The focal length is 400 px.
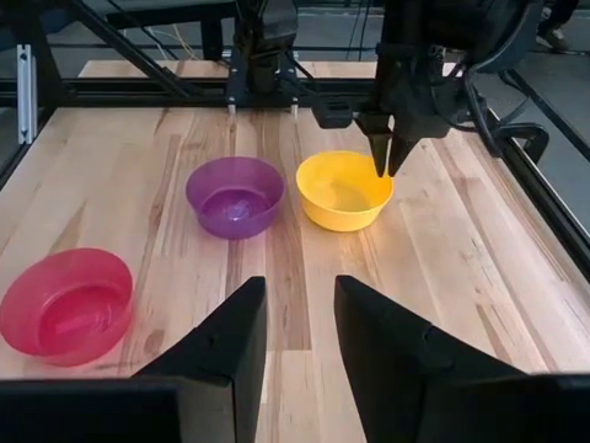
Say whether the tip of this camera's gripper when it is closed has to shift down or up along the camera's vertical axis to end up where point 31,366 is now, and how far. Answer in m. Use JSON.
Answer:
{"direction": "down", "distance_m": 0.115}

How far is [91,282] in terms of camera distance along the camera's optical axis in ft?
1.359

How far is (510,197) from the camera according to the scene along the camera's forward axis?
563 mm

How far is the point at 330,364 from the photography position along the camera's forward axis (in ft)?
1.237

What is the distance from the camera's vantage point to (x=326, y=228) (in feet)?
1.640

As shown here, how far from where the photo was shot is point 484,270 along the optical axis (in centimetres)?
47.0

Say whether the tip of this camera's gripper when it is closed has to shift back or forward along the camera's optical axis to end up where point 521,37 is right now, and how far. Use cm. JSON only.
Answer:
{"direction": "forward", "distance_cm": 21.2}

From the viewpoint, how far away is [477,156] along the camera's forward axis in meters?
0.624

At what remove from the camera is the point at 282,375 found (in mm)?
366

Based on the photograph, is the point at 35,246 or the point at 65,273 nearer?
the point at 65,273

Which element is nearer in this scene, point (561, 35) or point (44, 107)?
point (44, 107)

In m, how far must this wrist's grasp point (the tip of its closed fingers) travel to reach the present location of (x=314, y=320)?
0.310

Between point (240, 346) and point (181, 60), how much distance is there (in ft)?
2.770

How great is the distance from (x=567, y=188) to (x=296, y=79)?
1856 mm

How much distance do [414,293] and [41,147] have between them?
1.874ft

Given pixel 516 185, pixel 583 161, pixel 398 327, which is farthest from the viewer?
pixel 583 161

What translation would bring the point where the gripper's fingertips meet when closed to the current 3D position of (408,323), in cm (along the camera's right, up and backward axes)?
(1.8, 0.0, 3.2)

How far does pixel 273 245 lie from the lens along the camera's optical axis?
47.6 centimetres

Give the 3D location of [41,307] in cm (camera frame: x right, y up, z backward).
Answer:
(-25.8, -8.7, -38.7)

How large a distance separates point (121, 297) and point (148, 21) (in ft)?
2.428

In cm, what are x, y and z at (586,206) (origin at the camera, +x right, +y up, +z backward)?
(135.0, 7.0, -193.1)

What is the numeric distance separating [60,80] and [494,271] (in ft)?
2.323

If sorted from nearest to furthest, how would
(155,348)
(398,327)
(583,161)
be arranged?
(398,327)
(155,348)
(583,161)

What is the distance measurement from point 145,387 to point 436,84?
15.37 inches

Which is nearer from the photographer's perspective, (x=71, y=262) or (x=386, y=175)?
(x=71, y=262)

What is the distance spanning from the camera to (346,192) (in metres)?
0.535

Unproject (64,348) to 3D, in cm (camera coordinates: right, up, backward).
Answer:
(-22.0, -12.2, -36.4)
